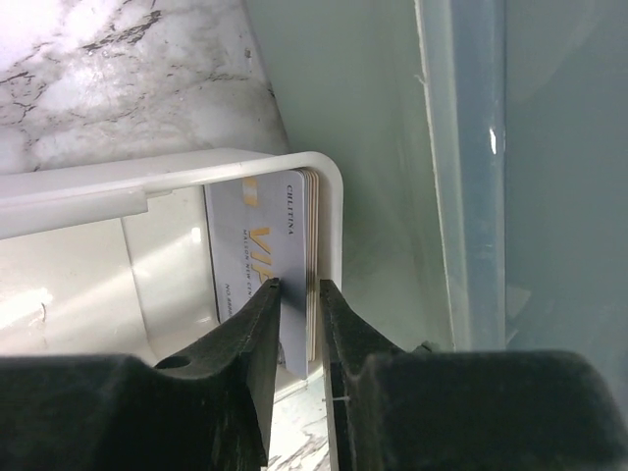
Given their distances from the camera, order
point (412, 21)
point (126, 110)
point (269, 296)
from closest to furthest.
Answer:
point (412, 21)
point (269, 296)
point (126, 110)

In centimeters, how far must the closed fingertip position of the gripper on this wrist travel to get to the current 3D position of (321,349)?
3.3

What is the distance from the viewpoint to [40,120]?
132mm

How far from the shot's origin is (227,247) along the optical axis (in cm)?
17.3

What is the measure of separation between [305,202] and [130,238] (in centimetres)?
8.2

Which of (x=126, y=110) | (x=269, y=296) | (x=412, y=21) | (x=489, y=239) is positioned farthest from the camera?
(x=126, y=110)

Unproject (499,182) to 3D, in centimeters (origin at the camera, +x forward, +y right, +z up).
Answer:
(8.8, 4.2, 1.3)

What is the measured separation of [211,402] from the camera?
50 millimetres

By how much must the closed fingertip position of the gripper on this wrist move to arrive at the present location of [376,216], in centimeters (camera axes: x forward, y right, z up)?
(-0.8, 2.7, 2.7)

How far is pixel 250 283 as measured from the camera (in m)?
0.168

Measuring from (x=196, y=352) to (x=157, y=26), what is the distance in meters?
0.126

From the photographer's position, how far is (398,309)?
0.542 feet

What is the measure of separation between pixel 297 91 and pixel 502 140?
0.087m

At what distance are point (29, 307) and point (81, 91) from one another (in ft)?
0.277

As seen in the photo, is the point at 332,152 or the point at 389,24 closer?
the point at 389,24

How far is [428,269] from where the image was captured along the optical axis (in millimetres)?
121

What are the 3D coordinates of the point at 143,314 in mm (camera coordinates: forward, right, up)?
(175, -80, -35)

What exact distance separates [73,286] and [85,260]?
0.45 inches

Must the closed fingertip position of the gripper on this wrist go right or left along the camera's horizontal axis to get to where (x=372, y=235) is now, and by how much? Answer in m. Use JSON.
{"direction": "right", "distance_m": 0.028}

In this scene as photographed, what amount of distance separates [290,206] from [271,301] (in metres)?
0.035

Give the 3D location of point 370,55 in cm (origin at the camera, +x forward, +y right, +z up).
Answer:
(9.8, 1.4, 4.7)

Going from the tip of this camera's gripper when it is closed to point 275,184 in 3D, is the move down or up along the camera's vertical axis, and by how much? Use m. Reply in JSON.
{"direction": "up", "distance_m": 0.038}

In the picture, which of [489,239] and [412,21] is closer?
[412,21]

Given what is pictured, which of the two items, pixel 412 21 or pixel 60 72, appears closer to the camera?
pixel 412 21

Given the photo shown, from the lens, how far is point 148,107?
0.493 ft

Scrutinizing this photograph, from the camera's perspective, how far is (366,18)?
0.092m

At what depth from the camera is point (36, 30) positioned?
12.4 centimetres
